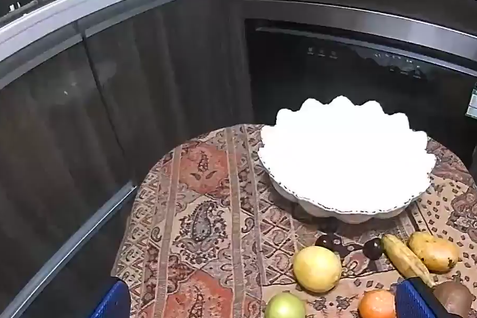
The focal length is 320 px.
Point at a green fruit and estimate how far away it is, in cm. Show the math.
Pixel: (285, 313)
Edges: (264, 313), (306, 313)
Size in pixels = 306 - 264 = 42 px
Real size: about 4.7 cm
Distance from the camera = focal length * real size / size in pixels = 320 * 4.7 / 42 = 35.8 cm
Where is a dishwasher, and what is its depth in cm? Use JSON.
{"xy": [372, 78], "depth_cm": 66.0}
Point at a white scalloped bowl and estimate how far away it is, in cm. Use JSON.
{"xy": [345, 167], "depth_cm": 55.3}
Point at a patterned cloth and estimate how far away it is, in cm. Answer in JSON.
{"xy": [204, 304], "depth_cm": 38.8}
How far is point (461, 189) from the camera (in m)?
0.50
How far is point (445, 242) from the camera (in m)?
0.39
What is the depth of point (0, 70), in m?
0.32
